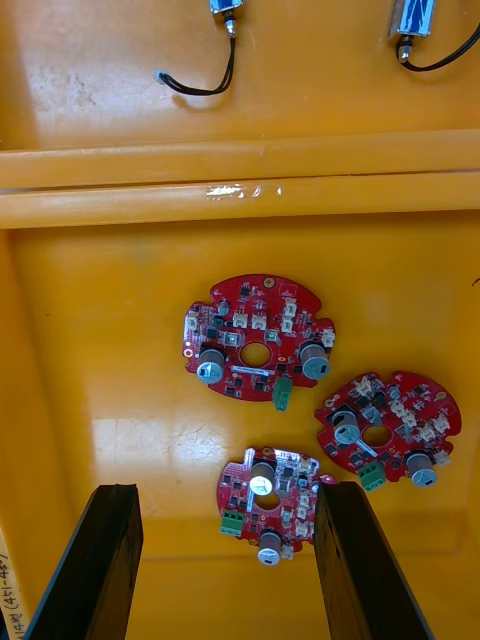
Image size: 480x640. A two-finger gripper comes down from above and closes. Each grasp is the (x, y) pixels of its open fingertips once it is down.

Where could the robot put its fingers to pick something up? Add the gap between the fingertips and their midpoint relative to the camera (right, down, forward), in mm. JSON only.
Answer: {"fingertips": [[195, 59], [202, 124]], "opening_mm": 31, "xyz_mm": [-16, -114, 204]}

